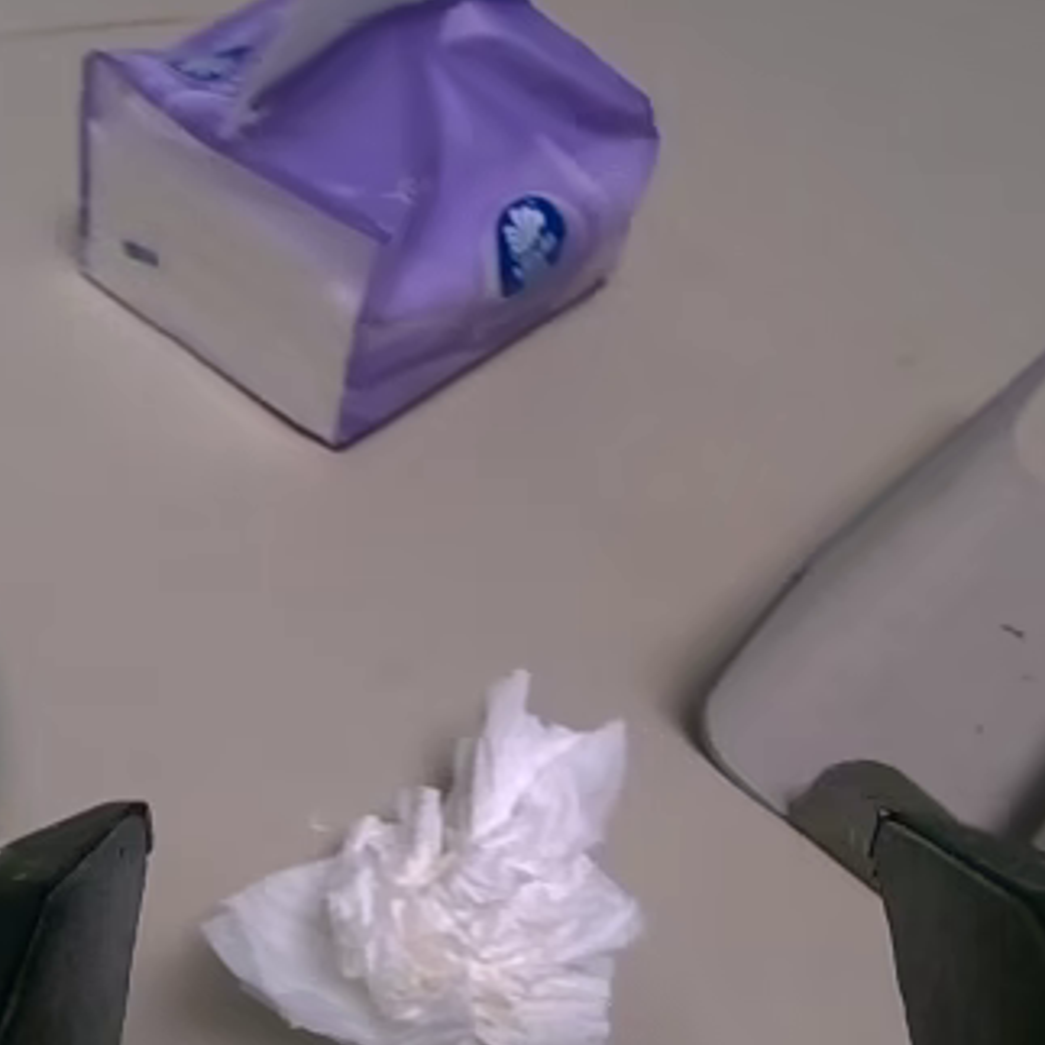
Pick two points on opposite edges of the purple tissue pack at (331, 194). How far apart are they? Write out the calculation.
Real size ~ 13.2 cm
Edge pixels: (121, 296), (602, 64)
Apparent size = sqrt((602 - 121)**2 + (296 - 64)**2) = 534 px
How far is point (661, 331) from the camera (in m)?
0.351
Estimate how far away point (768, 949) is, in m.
0.234
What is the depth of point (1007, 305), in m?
0.386
